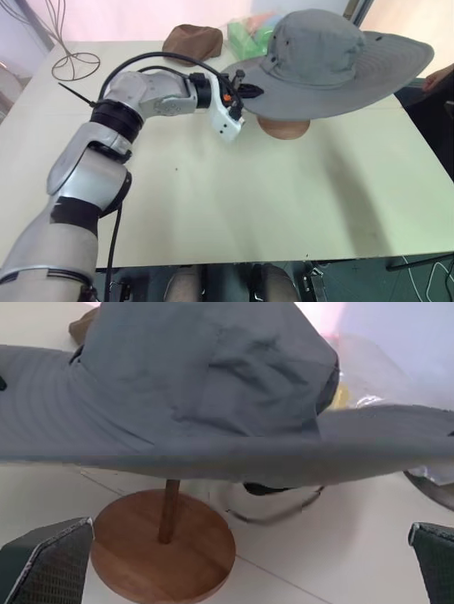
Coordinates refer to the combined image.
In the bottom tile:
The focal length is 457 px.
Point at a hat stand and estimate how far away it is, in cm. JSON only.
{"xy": [162, 562], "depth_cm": 39.2}
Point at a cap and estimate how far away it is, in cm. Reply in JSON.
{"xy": [203, 362], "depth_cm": 24.2}
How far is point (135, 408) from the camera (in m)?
0.27
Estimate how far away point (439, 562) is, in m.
0.09
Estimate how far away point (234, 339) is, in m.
0.23
